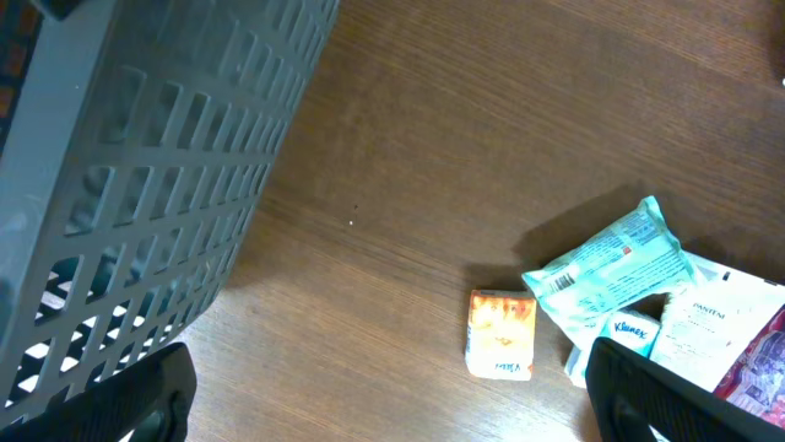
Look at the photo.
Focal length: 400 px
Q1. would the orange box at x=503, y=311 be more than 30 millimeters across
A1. Yes.

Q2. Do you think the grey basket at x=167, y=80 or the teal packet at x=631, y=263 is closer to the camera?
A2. The grey basket.

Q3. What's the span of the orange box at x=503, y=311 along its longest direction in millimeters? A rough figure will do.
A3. 78 millimeters.

